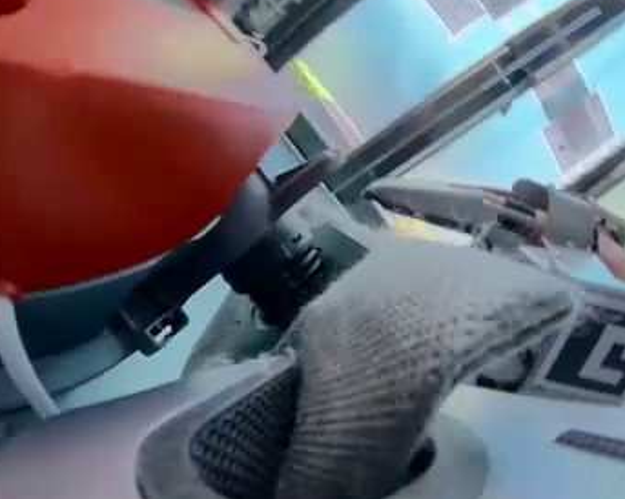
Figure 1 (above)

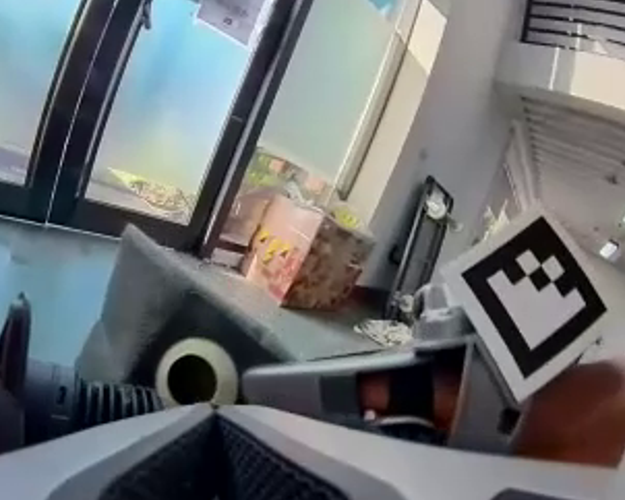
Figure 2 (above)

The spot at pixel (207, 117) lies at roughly 1409 millimetres from the camera.
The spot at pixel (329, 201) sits 2251 millimetres from the camera.
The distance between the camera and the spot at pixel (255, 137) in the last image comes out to 1589 millimetres.
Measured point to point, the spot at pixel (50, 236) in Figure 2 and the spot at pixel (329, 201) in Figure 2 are 1753 millimetres apart.
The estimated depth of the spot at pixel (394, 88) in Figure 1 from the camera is 1155 millimetres.
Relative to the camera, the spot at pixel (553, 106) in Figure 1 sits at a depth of 1019 millimetres.
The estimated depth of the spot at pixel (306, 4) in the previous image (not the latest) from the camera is 977 millimetres.
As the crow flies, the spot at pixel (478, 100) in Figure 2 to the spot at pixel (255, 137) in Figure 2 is 2388 millimetres.
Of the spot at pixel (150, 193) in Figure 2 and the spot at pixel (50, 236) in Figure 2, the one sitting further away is the spot at pixel (150, 193) in Figure 2.
